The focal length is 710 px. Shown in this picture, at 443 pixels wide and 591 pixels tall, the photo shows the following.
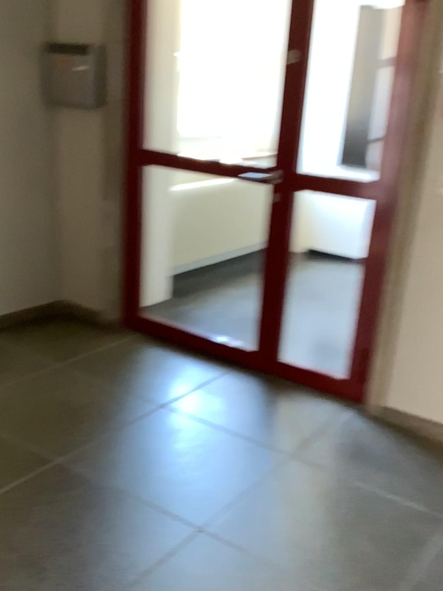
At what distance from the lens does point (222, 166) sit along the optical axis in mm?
3829

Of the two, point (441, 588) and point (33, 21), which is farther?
point (33, 21)

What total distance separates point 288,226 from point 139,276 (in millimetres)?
1337

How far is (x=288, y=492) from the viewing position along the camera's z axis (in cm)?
276

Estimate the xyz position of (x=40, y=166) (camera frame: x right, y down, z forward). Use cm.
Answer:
(-110, -78, 436)

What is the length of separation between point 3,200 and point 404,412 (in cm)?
251

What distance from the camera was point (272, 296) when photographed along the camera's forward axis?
3.70 metres

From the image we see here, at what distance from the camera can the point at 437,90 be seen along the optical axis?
10.0ft

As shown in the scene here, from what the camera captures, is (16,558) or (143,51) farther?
(143,51)

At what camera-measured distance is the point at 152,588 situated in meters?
2.18

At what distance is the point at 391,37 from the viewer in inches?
122

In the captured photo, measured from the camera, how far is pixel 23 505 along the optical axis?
2.54 meters

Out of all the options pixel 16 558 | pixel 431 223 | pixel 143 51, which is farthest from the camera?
pixel 143 51

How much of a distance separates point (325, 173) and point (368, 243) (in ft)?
1.39

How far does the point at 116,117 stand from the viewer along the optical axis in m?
4.17

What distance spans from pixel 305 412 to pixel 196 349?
91cm

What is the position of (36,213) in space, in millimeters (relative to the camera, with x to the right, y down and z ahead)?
(-1132, -501, 4379)

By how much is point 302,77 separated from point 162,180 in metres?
1.34

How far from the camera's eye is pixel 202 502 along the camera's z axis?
265 cm

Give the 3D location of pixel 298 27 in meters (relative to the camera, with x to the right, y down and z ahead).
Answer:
(0.36, -1.24, 3.37)

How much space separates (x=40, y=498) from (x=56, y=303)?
207 centimetres

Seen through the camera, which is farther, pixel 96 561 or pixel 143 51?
pixel 143 51

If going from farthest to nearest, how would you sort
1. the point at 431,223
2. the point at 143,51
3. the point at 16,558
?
1. the point at 143,51
2. the point at 431,223
3. the point at 16,558
